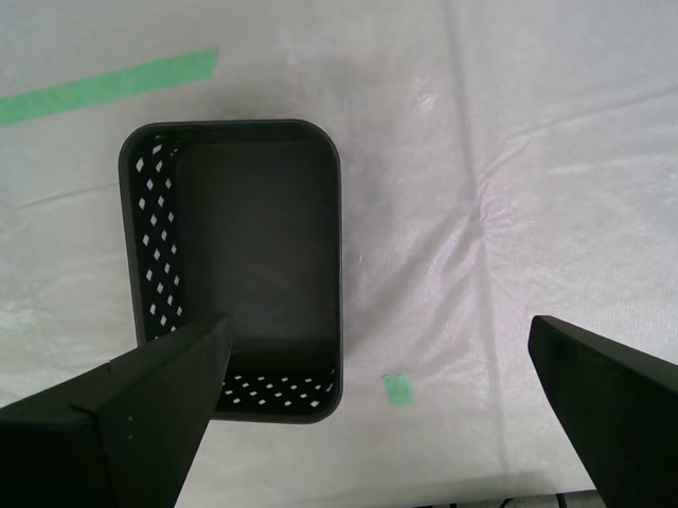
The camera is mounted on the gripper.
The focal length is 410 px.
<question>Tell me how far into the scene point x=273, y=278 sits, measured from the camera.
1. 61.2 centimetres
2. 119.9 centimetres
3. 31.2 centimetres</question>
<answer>3</answer>
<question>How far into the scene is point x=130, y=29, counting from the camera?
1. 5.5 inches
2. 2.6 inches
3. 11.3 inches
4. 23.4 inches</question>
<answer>3</answer>
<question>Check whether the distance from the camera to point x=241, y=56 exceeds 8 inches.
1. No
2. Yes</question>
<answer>2</answer>
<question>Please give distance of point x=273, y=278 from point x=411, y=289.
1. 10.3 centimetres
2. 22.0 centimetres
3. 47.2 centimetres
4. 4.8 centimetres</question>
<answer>1</answer>
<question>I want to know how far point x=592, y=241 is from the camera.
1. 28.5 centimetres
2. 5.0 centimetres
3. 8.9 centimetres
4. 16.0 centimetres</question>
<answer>1</answer>
